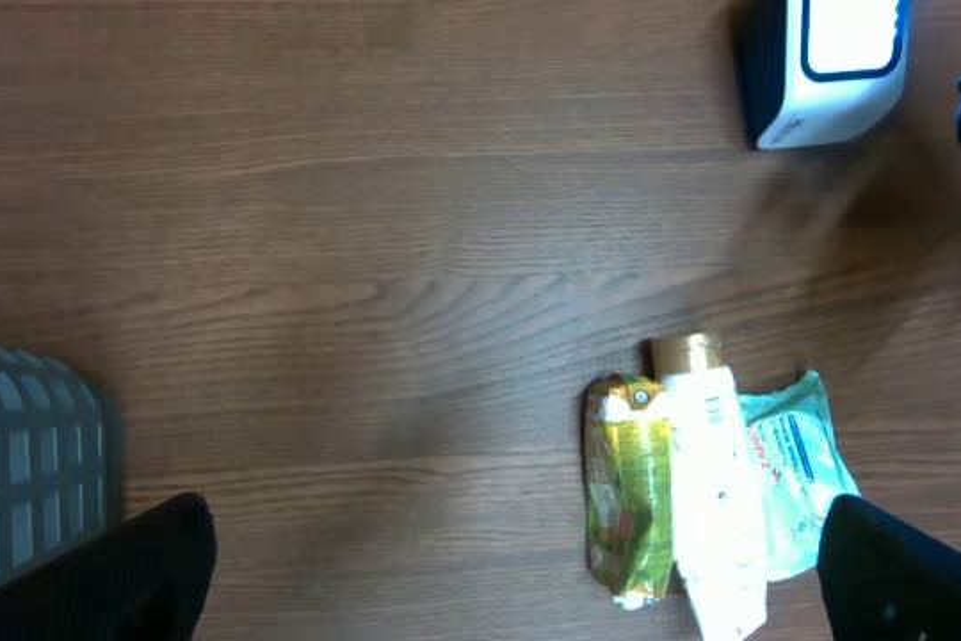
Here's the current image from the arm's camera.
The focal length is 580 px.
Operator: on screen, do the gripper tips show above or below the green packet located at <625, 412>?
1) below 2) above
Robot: 1
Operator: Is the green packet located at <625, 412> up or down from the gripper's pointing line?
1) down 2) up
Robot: 1
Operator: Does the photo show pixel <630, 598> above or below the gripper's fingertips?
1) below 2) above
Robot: 1
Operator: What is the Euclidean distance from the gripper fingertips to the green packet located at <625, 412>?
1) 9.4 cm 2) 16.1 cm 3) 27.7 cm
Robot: 3
